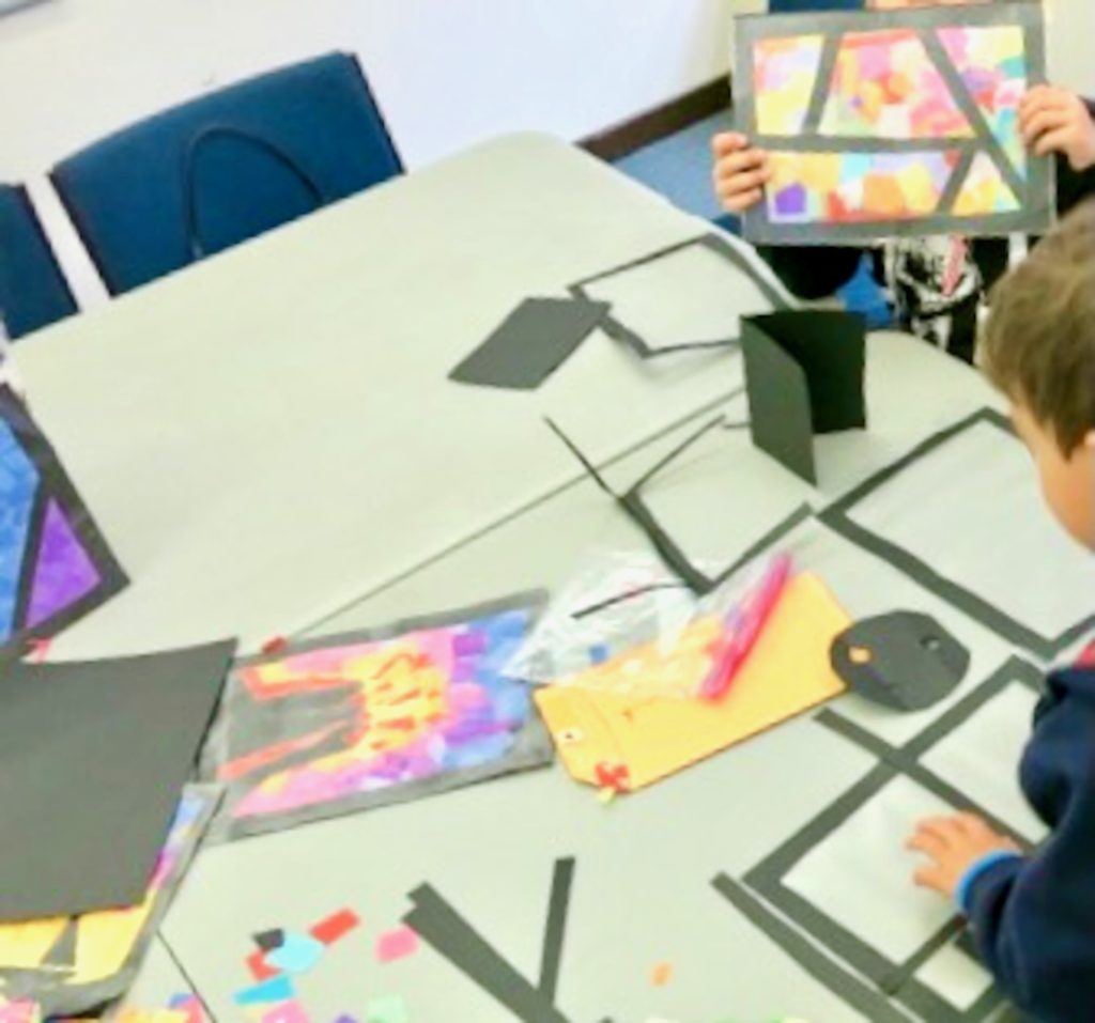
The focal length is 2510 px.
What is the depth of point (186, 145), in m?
2.792
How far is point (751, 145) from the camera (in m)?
2.293
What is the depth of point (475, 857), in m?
1.869
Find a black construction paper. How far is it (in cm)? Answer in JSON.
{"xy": [803, 382], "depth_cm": 209.9}
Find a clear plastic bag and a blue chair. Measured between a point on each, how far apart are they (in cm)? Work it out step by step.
Clear plastic bag: at (634, 629), depth ≈ 204.0 cm
Blue chair: at (226, 169), depth ≈ 282.6 cm
Gap across the image ≈ 64.7 cm
Depth gap = 282.6 - 204.0 = 78.6 cm
Straight-line distance = √(gap across the image² + depth gap²) = √(64.7² + 78.6²) = 101.8 cm
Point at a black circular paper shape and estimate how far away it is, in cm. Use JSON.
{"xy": [900, 660], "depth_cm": 195.0}
